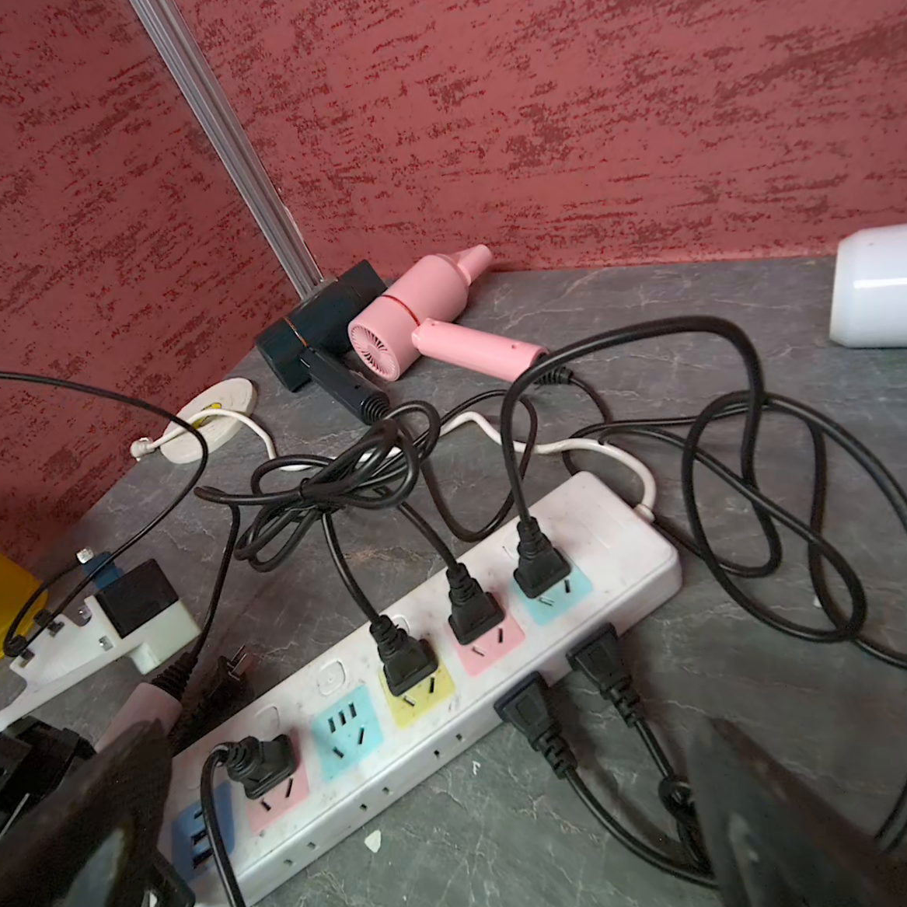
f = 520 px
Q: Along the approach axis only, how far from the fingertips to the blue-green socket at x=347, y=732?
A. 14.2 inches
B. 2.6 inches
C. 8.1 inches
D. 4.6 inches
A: D
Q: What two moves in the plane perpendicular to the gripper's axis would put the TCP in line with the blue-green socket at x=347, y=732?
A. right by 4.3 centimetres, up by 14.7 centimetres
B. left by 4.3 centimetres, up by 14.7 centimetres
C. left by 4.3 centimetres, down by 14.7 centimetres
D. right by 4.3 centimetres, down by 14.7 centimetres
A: C
